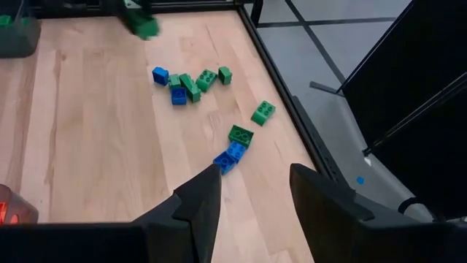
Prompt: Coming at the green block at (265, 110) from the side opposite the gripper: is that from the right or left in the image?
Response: right

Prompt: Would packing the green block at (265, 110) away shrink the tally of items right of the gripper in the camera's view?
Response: yes

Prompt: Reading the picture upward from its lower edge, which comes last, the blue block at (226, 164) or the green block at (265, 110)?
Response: the green block

